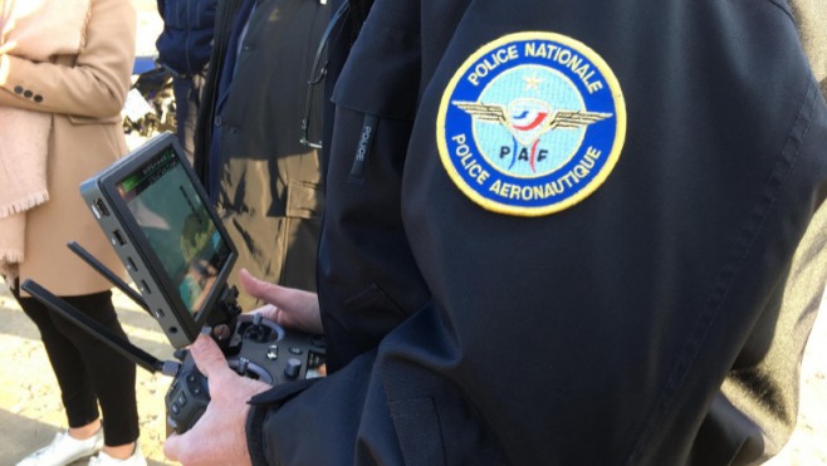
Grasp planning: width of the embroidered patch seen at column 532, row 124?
Probably around 90 mm.
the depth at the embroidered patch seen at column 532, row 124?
It's about 565 mm away.
